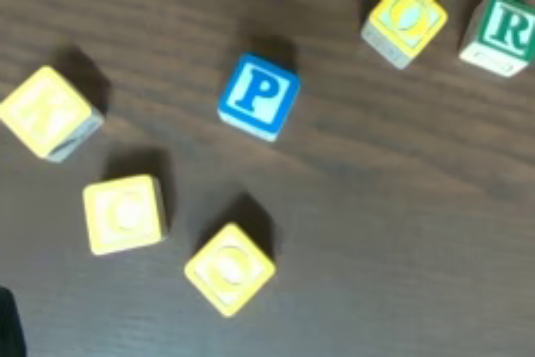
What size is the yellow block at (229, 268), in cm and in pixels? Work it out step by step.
Actual span ≈ 3.1 cm
Opposite edges: (203, 295), (254, 244)
Span in the image = √((254 − 203)² + (295 − 244)²) = 72 px
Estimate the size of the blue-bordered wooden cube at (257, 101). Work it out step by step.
Actual span ≈ 3.2 cm
Opposite edges: (245, 129), (274, 65)
Span in the image = √((274 − 245)² + (129 − 65)²) = 70 px
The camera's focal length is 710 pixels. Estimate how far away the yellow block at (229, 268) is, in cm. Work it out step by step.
Depth = focal length × actual span ÷ span in the image = 710 × 3.1 ÷ 72 = 30.6 cm
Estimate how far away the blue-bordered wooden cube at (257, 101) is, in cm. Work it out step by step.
Depth = focal length × actual span ÷ span in the image = 710 × 3.2 ÷ 70 = 32.5 cm
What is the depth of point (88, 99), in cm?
34.5
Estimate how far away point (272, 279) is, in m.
0.34
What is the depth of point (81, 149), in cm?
34.0
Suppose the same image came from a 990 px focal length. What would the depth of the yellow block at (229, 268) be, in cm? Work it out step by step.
Depth = focal length × actual span ÷ span in the image = 990 × 3.1 ÷ 72 = 42.6 cm
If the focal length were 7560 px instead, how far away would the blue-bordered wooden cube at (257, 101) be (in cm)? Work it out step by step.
Depth = focal length × actual span ÷ span in the image = 7560 × 3.2 ÷ 70 = 345.6 cm
